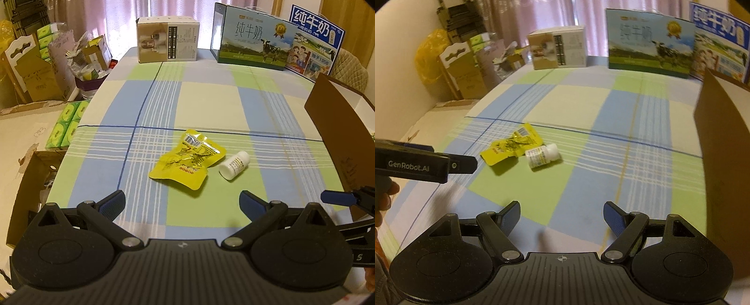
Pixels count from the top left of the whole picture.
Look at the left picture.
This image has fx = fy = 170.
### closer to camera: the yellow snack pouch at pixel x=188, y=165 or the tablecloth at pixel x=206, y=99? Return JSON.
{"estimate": "yellow snack pouch"}

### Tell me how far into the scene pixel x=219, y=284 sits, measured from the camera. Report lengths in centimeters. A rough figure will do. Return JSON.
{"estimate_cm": 4}

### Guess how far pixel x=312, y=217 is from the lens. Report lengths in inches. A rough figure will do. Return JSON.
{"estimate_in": 3}

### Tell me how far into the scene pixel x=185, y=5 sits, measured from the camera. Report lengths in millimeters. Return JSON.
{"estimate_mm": 1021}

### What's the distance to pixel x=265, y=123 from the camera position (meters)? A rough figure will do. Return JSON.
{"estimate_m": 0.34}

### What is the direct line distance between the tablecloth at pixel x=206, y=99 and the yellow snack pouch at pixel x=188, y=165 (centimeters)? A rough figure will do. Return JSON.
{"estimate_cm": 19}

